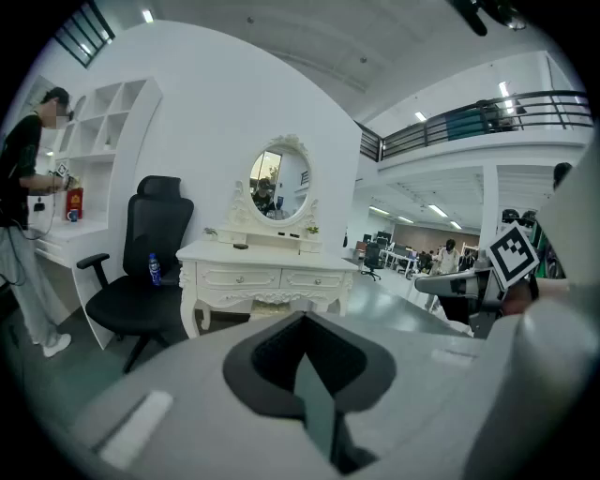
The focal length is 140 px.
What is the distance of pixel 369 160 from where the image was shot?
295.3 cm

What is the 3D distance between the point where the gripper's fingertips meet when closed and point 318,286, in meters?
0.699

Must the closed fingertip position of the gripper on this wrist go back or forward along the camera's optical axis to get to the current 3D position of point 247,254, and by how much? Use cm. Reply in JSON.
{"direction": "forward", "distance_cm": 58.5}

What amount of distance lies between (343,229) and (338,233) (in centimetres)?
6.8

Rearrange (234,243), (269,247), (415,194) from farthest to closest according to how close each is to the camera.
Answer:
1. (415,194)
2. (269,247)
3. (234,243)

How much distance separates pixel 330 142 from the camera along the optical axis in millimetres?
1071

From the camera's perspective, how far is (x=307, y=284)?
2.479 ft

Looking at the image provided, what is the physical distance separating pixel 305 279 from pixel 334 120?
1.390 m

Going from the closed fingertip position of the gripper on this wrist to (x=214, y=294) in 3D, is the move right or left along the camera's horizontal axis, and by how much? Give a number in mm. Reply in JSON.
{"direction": "left", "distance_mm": 410}

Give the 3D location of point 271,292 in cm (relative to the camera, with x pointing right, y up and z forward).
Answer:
(-15.4, -26.3, 69.8)

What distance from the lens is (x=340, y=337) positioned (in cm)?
6.7

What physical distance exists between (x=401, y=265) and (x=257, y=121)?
640.8 centimetres

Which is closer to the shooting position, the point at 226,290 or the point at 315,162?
the point at 226,290

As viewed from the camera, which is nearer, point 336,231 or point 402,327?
point 336,231

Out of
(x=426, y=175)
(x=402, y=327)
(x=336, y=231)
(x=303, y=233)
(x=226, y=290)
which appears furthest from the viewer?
(x=426, y=175)

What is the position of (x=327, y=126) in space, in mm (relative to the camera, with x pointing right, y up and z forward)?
(233, 1029, 1038)

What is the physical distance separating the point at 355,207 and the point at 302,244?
149.23 inches

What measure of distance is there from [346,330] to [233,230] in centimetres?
87.5

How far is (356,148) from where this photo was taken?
1189mm

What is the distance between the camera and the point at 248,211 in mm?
944

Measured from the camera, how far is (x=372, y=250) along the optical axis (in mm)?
4153

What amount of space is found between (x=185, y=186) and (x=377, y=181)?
366.3 centimetres

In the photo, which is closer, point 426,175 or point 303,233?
point 303,233

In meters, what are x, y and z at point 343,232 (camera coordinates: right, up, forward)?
(0.394, 0.085, 1.288)

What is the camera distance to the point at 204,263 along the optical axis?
540mm

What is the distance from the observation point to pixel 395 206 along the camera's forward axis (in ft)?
14.778

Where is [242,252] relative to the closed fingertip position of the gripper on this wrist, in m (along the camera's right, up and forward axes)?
(-0.316, -0.002, 0.596)
